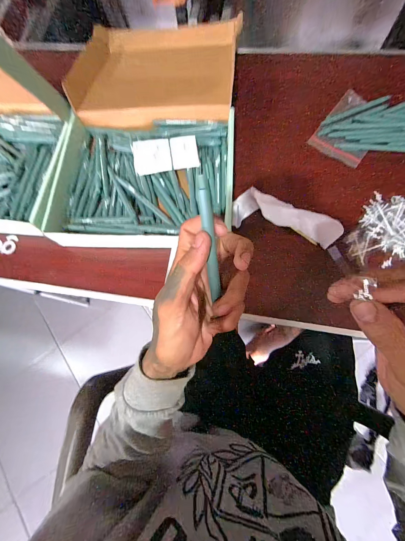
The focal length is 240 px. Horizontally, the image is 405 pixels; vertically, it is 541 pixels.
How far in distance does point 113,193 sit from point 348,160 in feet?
1.424

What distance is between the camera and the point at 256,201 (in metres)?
0.418

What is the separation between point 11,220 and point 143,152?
0.845 feet

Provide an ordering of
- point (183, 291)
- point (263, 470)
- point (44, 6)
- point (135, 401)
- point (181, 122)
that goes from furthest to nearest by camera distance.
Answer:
point (44, 6)
point (181, 122)
point (263, 470)
point (135, 401)
point (183, 291)

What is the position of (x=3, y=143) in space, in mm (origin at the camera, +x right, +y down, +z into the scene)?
(-381, -244, 457)

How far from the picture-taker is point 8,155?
0.443m

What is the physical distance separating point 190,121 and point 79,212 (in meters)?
0.267

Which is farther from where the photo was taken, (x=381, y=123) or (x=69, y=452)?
(x=381, y=123)

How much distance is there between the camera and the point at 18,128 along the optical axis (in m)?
0.455

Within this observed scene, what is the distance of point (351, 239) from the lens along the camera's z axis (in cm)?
40.1

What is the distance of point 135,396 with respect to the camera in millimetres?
242

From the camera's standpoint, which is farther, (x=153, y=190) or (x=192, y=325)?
(x=153, y=190)

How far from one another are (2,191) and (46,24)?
613 millimetres

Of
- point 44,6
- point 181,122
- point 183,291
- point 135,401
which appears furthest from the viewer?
point 44,6

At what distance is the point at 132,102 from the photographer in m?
0.536

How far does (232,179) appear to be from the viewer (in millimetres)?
413

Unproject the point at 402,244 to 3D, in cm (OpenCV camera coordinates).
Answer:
(32.5, -4.3, 38.8)

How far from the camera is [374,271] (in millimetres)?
383

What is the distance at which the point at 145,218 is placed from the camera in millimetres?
420

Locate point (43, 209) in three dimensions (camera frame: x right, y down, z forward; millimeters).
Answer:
(-263, -101, 395)

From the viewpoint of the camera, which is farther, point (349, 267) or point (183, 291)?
point (349, 267)

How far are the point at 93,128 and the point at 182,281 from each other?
452 mm

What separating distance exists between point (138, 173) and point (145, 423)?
1.260 ft
